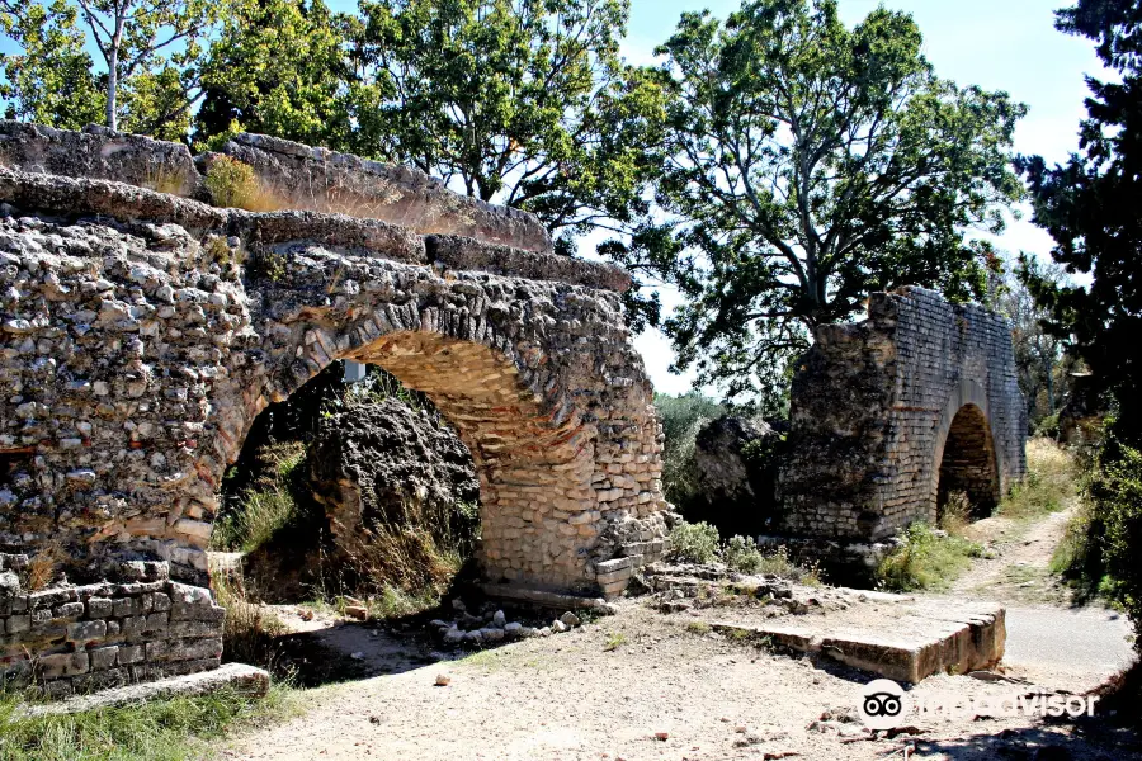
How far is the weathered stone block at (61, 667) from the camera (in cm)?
407.4
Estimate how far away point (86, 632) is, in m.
4.160
